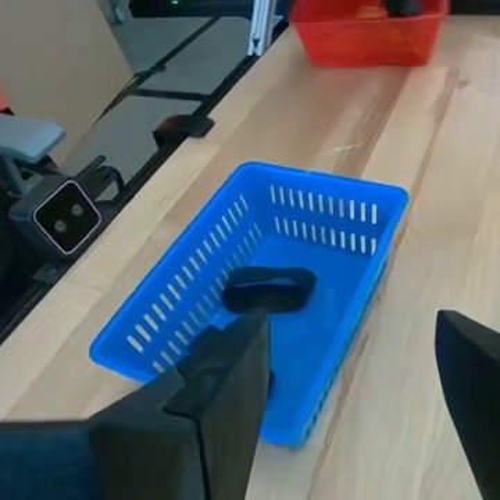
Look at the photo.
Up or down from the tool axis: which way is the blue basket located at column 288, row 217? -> down
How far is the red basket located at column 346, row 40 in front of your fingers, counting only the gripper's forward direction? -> about 380 mm
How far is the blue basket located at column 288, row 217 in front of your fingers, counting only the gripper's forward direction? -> about 196 mm
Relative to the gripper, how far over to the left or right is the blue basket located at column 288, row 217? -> left 27 mm
